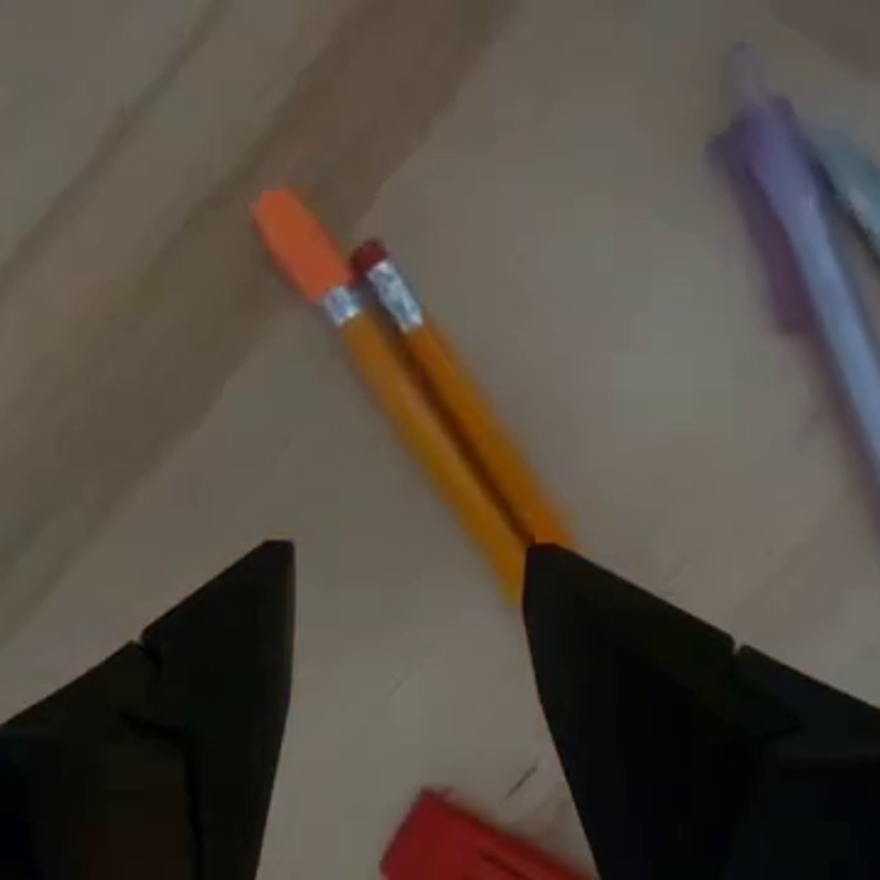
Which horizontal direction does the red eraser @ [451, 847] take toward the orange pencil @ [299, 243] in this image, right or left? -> left
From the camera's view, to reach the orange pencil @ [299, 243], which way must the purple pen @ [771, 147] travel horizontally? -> left
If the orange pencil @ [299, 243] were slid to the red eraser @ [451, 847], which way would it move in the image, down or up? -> down
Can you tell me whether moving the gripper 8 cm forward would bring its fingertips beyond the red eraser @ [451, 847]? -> yes
